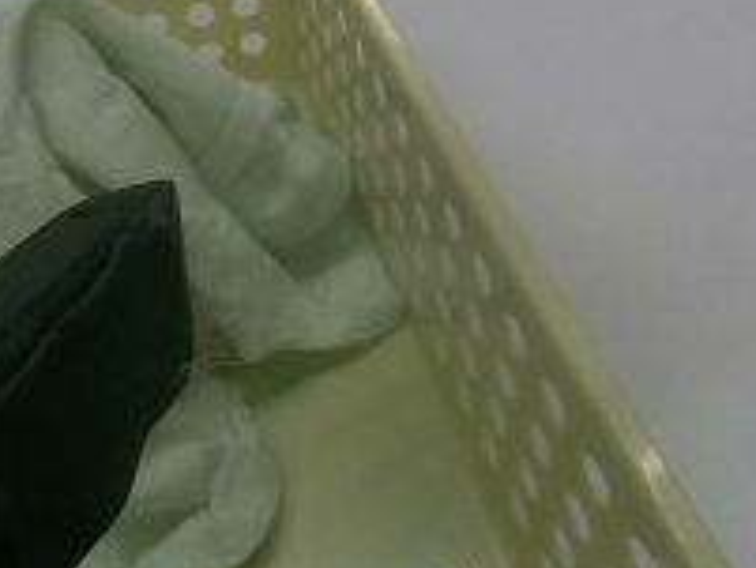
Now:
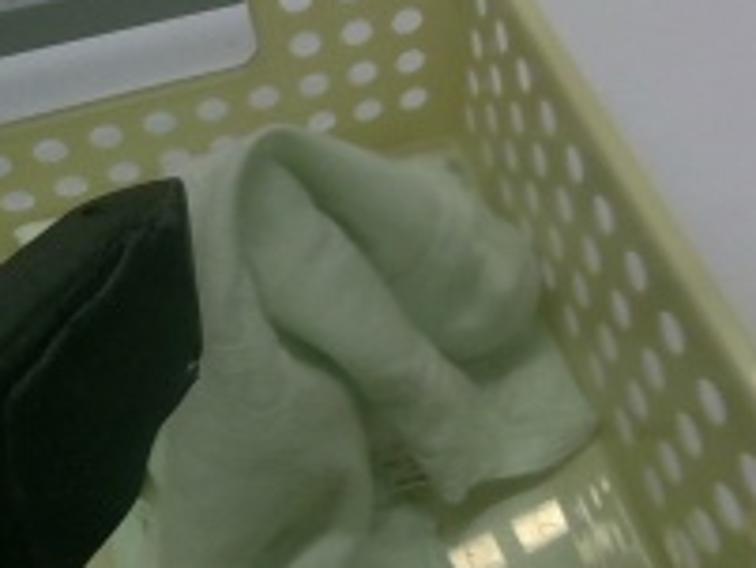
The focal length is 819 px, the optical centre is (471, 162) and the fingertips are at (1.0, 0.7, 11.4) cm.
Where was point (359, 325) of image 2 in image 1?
[143, 168]
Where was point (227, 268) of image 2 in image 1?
[5, 92]
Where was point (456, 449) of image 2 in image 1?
[251, 306]
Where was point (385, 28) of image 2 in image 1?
out of view
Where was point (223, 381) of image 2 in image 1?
[2, 192]
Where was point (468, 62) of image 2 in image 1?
[296, 3]
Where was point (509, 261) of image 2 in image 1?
[312, 153]
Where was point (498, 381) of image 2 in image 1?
[314, 277]
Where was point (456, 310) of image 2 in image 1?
[265, 196]
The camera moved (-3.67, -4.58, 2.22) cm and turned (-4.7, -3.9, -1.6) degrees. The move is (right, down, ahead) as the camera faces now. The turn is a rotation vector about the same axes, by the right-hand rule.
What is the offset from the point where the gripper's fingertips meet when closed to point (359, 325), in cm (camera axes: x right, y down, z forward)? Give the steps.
Same point in image 1: (143, 168)
Lens distortion: small
Corrected for the turn = (143, 168) rotated by (4.7, 3.9, 1.6) degrees = (206, 93)
Parallax in y = 93 - 325 = -232 px
Pixels from centre = 93 - 162 = -69 px
Depth = (focal length * move down - pixels from centre * move ahead) / parallax = (819 * (-4.58) - (-69) * 2.22) / (-232) = (-3751.02 - (-153.18)) / (-232) = -3597.84 / (-232) = 15.5 cm
Right of the camera = (x - centre x) * depth / focal length = (359 - 471) * 15.5 / 819 = -2.1 cm
Down from the camera = (y - centre y) * depth / focal length = (325 - 162) * 15.5 / 819 = 3.1 cm
Offset = (right, down, depth) - fingertips = (-2.1, 3.1, 15.5) - (1.0, 0.7, 11.4) = (-3.1, 2.4, 4.1) cm
Between the fingers? no
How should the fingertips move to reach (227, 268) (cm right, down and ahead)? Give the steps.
Same point in image 1: (5, 92)
Lens distortion: small
Corrected for the turn = (5, 92) rotated by (4.7, 3.9, 1.6) degrees = (75, 15)
Parallax in y = 15 - 268 = -253 px
Pixels from centre = 15 - 162 = -147 px
Depth = (focal length * move down - pixels from centre * move ahead) / parallax = (819 * (-4.58) - (-147) * 2.22) / (-253) = (-3751.02 - (-326.34)) / (-253) = -3424.68 / (-253) = 13.5 cm
Right of the camera = (x - centre x) * depth / focal length = (227 - 471) * 13.5 / 819 = -4.0 cm
Down from the camera = (y - centre y) * depth / focal length = (268 - 162) * 13.5 / 819 = 1.7 cm
Offset = (right, down, depth) - fingertips = (-4.0, 1.7, 13.5) - (1.0, 0.7, 11.4) = (-5.0, 1.0, 2.1) cm
Between the fingers? no
